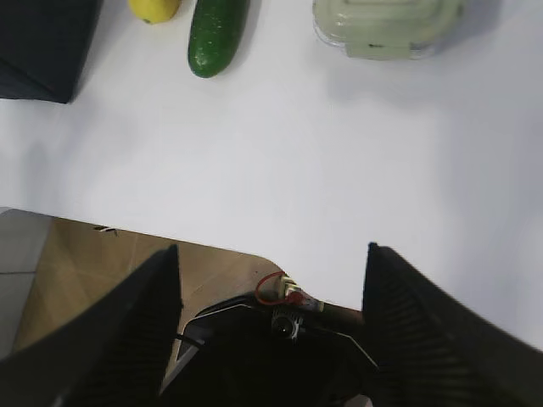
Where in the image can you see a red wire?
(258, 290)

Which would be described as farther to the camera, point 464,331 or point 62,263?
point 62,263

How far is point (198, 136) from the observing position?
38.7 centimetres

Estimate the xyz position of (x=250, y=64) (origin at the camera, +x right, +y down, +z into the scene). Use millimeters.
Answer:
(-21, -114, 382)

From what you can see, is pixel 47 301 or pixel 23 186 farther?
pixel 47 301

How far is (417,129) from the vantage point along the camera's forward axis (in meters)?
0.325

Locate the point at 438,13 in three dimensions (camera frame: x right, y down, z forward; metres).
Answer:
(0.109, -0.116, 0.277)

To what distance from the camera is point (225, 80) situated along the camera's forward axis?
0.388 m

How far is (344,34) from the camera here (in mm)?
297

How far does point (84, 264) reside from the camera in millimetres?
1439

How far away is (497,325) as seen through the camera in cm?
28.6

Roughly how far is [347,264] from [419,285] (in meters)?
0.236

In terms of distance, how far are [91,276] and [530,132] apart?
4.667ft

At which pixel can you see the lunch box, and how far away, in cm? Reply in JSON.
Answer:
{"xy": [386, 25], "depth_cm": 28.6}

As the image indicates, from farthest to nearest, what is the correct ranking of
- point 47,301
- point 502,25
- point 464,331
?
point 47,301 → point 502,25 → point 464,331

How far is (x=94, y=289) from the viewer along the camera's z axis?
141.1 centimetres

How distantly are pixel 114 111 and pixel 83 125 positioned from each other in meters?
0.039

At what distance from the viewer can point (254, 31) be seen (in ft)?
1.270

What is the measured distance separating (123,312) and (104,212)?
351 mm
